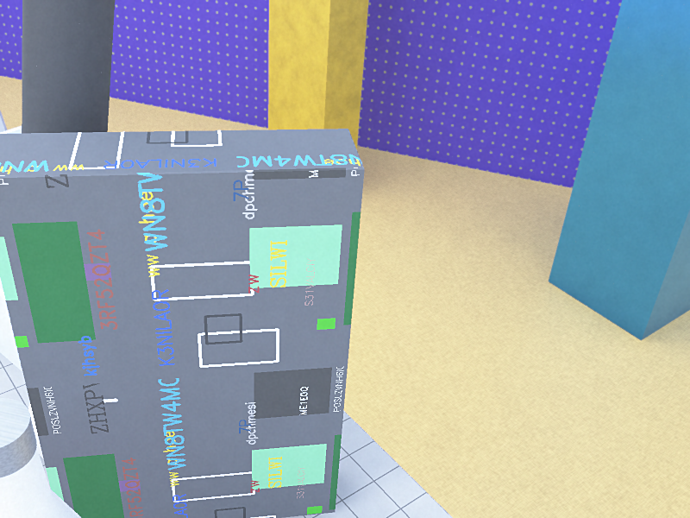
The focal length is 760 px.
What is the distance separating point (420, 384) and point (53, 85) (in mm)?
1636

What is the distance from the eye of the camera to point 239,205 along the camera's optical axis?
405 mm

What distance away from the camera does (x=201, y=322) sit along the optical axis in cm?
44.5

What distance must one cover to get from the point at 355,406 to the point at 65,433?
4.793 feet

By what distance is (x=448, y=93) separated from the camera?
288.3 centimetres

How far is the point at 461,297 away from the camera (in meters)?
2.304

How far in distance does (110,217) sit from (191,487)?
22.2 centimetres

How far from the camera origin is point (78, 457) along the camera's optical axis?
49.1 centimetres

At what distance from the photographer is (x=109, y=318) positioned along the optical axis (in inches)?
17.03

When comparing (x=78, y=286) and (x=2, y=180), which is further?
(x=78, y=286)

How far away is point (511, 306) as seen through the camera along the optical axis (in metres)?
2.284

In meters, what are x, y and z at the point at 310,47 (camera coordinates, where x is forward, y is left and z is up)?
(2.444, 0.112, 0.681)

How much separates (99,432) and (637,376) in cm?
185.1

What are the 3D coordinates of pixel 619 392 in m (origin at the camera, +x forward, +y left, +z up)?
(2.002, -0.724, -0.351)

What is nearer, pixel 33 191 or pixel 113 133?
pixel 33 191

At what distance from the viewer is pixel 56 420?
0.470 metres

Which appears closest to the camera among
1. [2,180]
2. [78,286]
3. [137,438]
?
[2,180]

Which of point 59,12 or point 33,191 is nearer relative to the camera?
point 33,191

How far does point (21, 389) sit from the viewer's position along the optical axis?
25.65 inches

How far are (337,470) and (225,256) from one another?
0.202 m

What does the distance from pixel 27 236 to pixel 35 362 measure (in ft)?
0.286

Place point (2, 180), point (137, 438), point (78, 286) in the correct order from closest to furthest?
point (2, 180) < point (78, 286) < point (137, 438)

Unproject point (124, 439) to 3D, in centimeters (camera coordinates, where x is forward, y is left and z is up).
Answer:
(48.9, 14.2, -11.6)
